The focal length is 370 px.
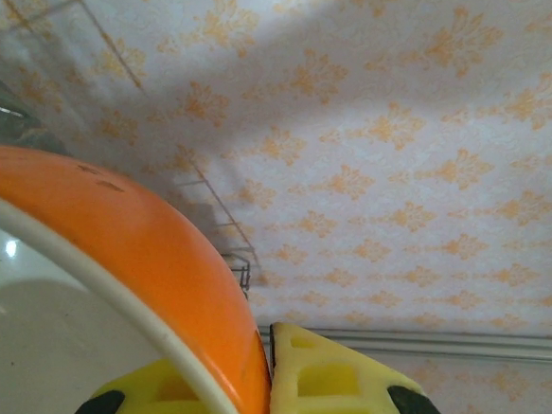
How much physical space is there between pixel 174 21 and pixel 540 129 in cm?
35.0

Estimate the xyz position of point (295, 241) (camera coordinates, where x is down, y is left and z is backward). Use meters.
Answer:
(0.051, -0.029, -0.561)

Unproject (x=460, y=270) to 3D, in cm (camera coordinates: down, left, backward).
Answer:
(9.1, -26.5, -54.2)

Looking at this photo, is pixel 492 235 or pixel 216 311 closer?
pixel 216 311

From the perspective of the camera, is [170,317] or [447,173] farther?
[447,173]

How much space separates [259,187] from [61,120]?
0.260 meters

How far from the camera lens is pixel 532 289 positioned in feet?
1.786

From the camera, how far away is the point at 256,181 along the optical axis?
1.557 feet

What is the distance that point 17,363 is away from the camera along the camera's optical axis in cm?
11.4

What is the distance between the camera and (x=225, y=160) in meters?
0.455

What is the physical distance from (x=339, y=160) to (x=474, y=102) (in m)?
0.142

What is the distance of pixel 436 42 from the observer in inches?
12.15

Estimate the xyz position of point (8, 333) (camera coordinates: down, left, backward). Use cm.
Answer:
(3.9, 8.3, -11.1)

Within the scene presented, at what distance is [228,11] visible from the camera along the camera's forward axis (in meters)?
0.317

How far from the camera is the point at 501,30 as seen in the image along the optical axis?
29.5cm

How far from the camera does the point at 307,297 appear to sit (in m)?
0.688

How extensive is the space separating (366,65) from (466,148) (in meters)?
0.139

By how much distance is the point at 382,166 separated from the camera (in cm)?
41.9

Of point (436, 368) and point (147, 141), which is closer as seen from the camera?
point (147, 141)

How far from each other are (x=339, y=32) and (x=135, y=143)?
0.913ft

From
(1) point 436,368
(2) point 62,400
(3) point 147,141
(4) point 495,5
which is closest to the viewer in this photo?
(2) point 62,400

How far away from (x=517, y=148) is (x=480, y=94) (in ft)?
0.256

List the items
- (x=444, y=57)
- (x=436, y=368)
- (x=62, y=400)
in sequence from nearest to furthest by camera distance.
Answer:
1. (x=62, y=400)
2. (x=444, y=57)
3. (x=436, y=368)
